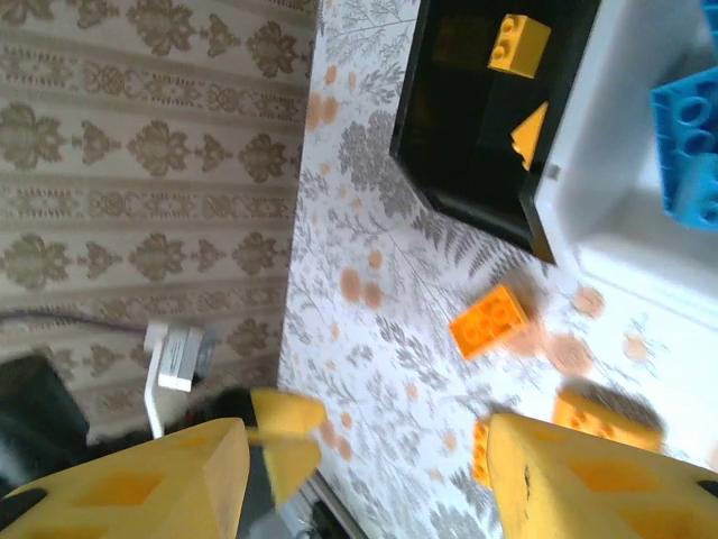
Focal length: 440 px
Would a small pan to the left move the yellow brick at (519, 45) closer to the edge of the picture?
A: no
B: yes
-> B: yes
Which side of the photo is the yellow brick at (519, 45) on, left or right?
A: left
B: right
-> B: right
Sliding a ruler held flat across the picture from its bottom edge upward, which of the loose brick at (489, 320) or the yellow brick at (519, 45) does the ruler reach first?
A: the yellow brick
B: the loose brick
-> B: the loose brick
